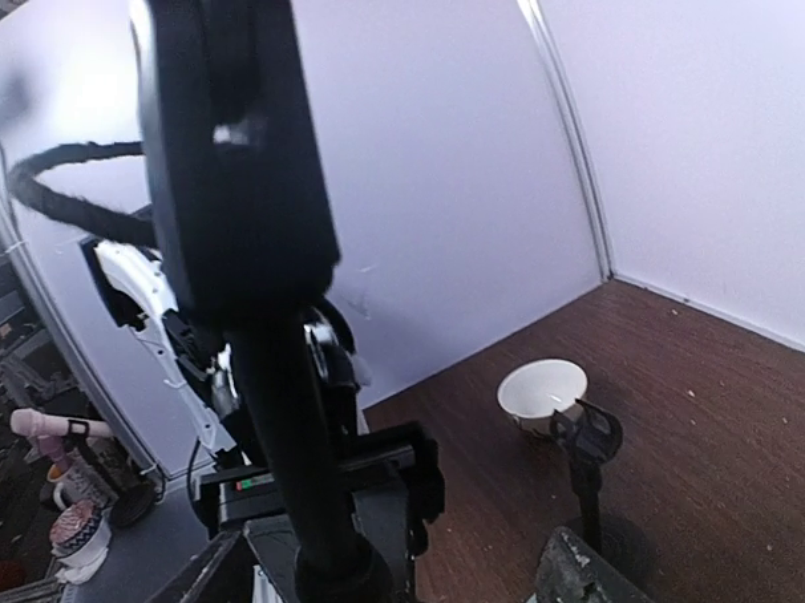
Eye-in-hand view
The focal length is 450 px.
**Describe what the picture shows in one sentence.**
A black and white robot arm stands beside a dark brown wooden surface holding a white bowl and a black stand, with pale panels behind and assorted items at the lower left.

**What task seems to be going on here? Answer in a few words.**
Possibly a robot handling a bowl

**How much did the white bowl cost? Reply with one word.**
Unknown

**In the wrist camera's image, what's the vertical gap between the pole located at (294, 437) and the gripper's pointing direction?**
Up: 1.8in

